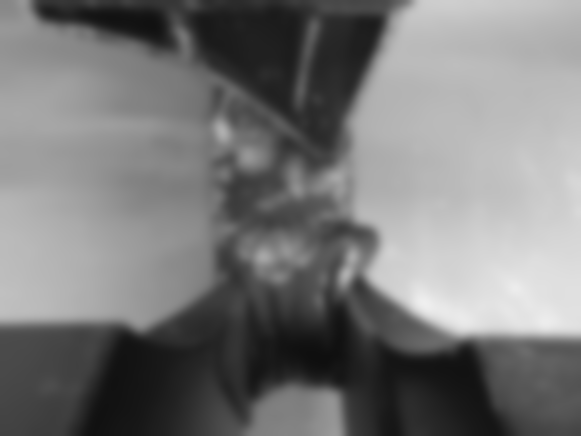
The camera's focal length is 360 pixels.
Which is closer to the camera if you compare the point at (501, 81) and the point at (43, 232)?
The point at (43, 232)
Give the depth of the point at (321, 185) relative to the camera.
0.159 meters
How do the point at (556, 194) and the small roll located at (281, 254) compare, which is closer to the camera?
The small roll located at (281, 254)
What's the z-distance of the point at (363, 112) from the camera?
0.179 meters
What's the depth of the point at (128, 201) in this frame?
0.164 meters
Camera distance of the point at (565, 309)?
0.169 meters
